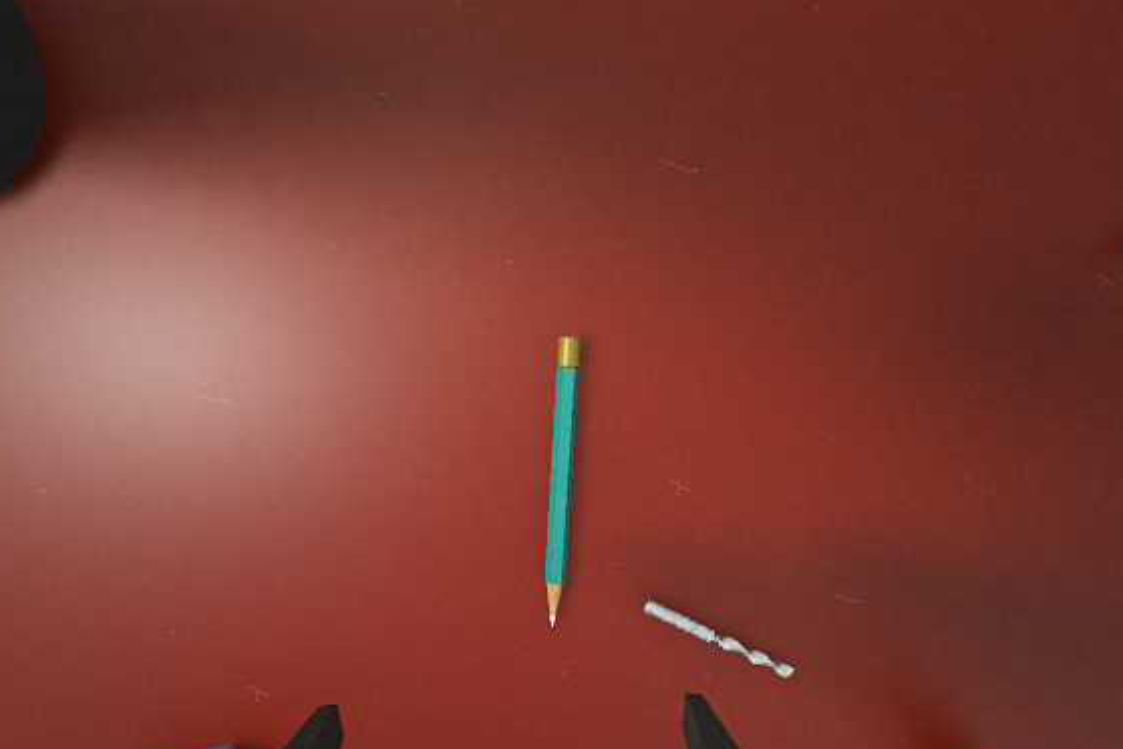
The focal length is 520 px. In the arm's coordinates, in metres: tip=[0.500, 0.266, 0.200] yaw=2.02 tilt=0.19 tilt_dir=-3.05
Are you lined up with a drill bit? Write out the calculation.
Drill bit: at (711, 635)
Where the gripper would land: (514, 533)
Offset right in the image ≈ 0.083 m
Offset up in the image ≈ -0.049 m
Image right, in the arm's axes = (cos(yaw), sin(yaw)) = (cos(2.02), sin(2.02)) = (-0.434, 0.901)
Image up, in the arm's axes = (-sin(yaw), cos(yaw)) = (-0.901, -0.434)
Move = offset right × image right + offset up × image up = 0.083 × (-0.434, 0.901) + (-0.049) × (-0.901, -0.434) = (0.008, 0.096) m
Target = tip + move = (0.500, 0.266) + (0.008, 0.096) = (0.508, 0.362) m
Distance to move = √(0.008² + 0.096²) = 0.096 m
Lined up (within 0.02 m)? 0.096 ≥ 0.02, so no
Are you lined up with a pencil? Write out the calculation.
Pencil: at (562, 468)
Where the gripper would land: (514, 533)
Offset right in the image ≈ 0.020 m
Offset up in the image ≈ 0.029 m
Image right, in the arm's axes = (cos(yaw), sin(yaw)) = (cos(2.02), sin(2.02)) = (-0.434, 0.901)
Image up, in the arm's axes = (-sin(yaw), cos(yaw)) = (-0.901, -0.434)
Move = offset right × image right + offset up × image up = 0.020 × (-0.434, 0.901) + 0.029 × (-0.901, -0.434) = (-0.035, 0.005) m
Target = tip + move = (0.500, 0.266) + (-0.035, 0.005) = (0.465, 0.271) m
Distance to move = √((-0.035)² + 0.005²) = 0.035 m
Lined up (within 0.02 m)? 0.035 ≥ 0.02, so no
